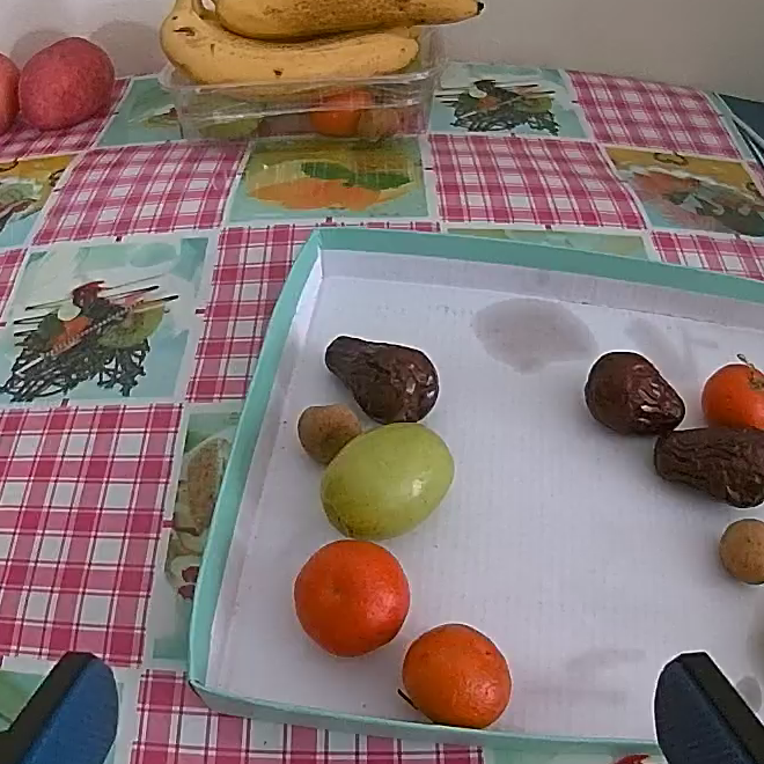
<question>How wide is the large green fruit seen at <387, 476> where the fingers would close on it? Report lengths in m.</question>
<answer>Best guess: 0.049 m.</answer>
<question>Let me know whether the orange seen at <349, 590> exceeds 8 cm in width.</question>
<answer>no</answer>
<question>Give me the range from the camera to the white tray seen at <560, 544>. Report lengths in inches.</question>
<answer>10.5 in or so.</answer>
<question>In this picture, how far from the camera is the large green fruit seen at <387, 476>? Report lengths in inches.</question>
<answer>Depth: 9.7 in.</answer>
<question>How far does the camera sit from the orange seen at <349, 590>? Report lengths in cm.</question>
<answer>The orange seen at <349, 590> sits about 22.4 cm away.</answer>
